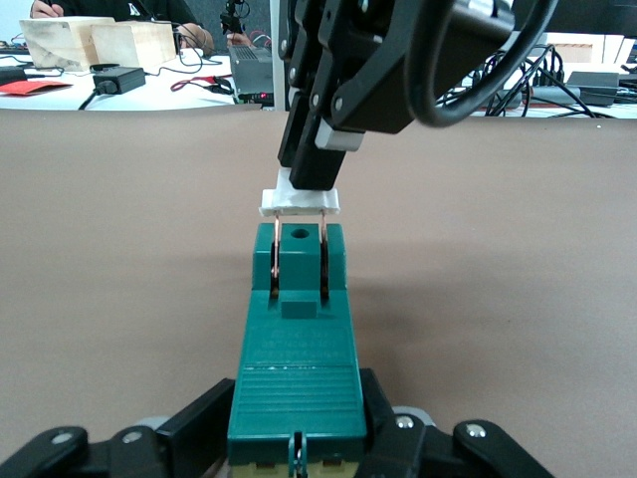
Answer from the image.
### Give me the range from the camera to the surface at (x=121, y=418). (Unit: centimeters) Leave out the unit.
14.8

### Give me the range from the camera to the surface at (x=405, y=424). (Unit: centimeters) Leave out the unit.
11.4

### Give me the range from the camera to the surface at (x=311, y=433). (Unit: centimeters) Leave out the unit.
10.8

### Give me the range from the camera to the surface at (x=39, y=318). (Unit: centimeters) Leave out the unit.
19.3

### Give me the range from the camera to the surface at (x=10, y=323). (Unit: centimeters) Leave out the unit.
19.0

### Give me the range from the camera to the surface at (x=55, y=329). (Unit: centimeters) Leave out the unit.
18.7

